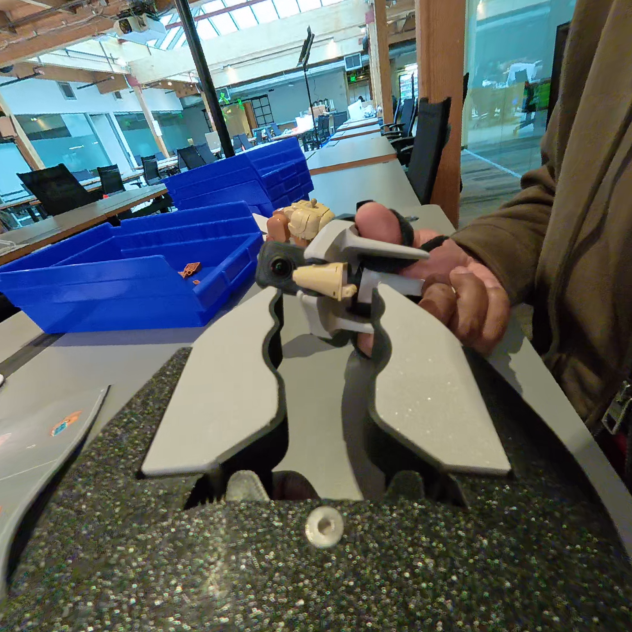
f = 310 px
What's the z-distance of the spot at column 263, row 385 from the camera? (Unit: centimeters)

about 8.1 cm

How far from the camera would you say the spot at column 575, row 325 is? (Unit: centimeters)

about 21.0 cm

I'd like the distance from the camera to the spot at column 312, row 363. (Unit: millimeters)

about 296 mm

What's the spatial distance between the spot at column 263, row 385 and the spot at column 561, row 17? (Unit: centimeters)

about 573.8 cm

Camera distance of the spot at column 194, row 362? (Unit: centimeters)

about 8.9 cm

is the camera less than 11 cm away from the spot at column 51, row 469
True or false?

false

